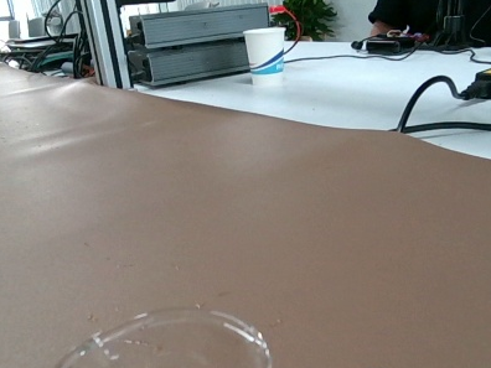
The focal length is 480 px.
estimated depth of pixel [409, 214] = 29 cm
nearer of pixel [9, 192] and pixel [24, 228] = pixel [24, 228]
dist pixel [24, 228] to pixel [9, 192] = 9 cm
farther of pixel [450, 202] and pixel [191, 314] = pixel [450, 202]
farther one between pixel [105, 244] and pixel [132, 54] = pixel [132, 54]
